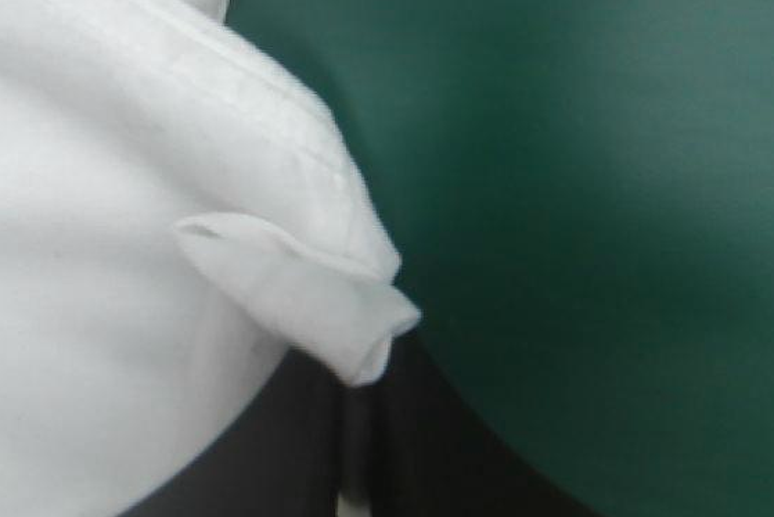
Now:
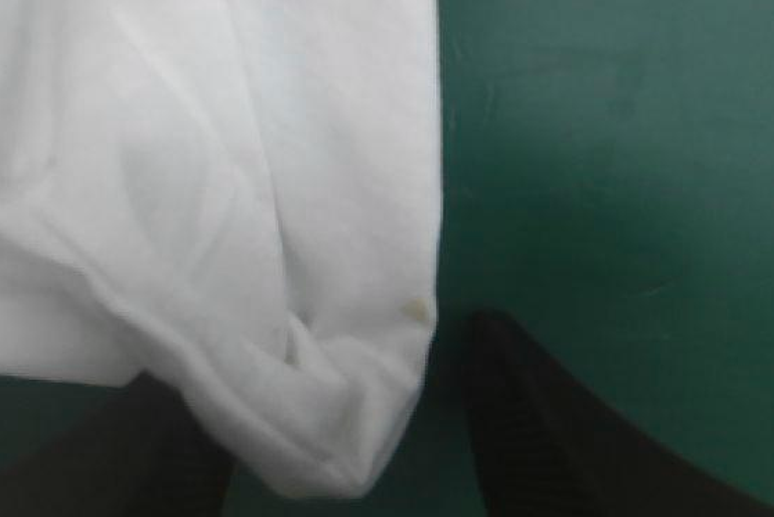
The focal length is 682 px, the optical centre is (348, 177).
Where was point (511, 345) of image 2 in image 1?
on the gripper
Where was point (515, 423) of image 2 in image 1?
on the gripper
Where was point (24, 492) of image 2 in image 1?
on the gripper
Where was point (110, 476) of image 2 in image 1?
on the gripper
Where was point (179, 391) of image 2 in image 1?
on the gripper
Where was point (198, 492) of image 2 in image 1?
on the gripper
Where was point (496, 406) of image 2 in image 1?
on the gripper
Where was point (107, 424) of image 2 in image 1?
on the gripper
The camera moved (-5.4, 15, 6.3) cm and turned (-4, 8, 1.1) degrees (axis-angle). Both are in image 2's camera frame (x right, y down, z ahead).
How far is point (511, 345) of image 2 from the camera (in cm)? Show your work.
Same point in image 1: it moves with the camera, so can't triangulate
Depth ≈ 10.3 cm
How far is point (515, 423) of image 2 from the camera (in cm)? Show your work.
Same point in image 1: it moves with the camera, so can't triangulate
Depth ≈ 9.4 cm
